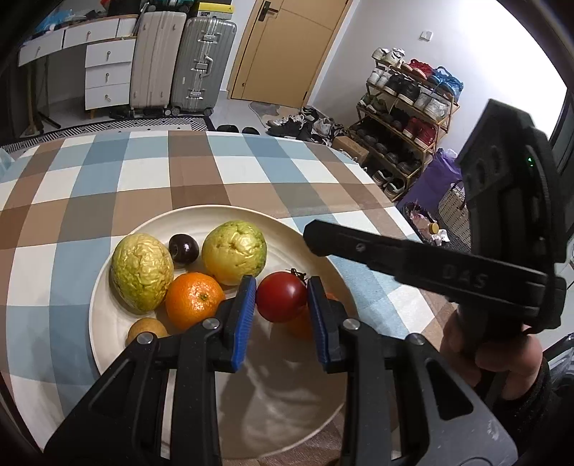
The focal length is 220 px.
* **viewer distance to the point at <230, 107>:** 194.5 centimeters.
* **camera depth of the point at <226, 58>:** 129.6 centimeters.
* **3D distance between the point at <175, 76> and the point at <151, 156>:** 152.6 centimeters.
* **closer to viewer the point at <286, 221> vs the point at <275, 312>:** The point at <275, 312>.
